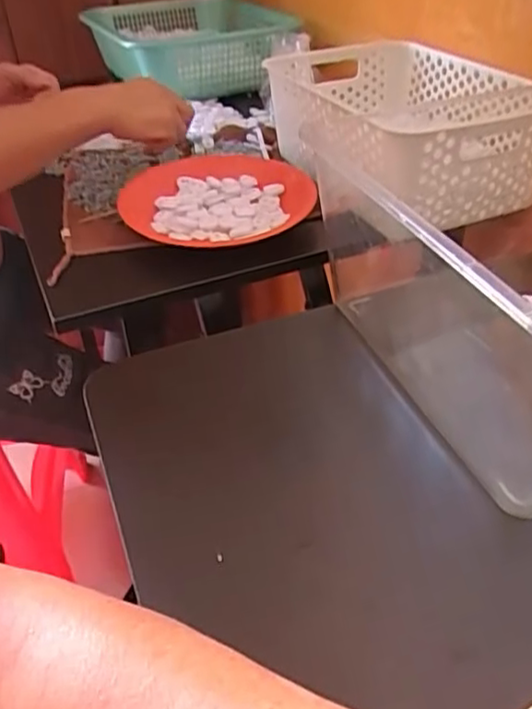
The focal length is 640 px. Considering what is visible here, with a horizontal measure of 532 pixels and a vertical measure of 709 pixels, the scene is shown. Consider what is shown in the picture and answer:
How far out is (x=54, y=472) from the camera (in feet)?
4.459

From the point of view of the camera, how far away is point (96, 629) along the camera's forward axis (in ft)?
0.826

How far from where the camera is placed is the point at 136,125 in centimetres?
65.5

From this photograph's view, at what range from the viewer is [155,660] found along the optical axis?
23.8 centimetres

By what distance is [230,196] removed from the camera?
65.8cm

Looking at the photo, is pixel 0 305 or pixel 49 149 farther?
pixel 0 305

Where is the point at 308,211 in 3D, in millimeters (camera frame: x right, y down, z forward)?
(42, -141, 626)

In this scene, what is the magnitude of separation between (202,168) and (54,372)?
31.3cm

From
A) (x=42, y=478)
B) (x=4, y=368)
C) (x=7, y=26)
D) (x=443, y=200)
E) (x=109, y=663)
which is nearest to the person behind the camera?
(x=109, y=663)

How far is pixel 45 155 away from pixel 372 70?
1.394 ft

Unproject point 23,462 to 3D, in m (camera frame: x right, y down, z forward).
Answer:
(-0.506, 0.225, 1.348)

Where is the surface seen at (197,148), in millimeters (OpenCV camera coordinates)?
(-86, -259, 805)

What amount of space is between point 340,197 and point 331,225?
0.373 feet

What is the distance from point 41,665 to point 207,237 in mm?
433

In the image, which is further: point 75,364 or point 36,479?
point 36,479

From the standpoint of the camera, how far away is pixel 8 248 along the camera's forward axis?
36.92 inches

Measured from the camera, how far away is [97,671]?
9.32 inches

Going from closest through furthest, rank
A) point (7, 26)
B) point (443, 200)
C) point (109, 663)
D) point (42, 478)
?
point (109, 663), point (443, 200), point (7, 26), point (42, 478)

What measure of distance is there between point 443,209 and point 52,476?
105.5 centimetres

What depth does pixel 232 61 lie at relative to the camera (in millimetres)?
1061

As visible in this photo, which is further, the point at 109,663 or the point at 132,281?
the point at 132,281

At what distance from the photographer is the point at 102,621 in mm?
255

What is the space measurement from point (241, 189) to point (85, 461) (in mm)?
886
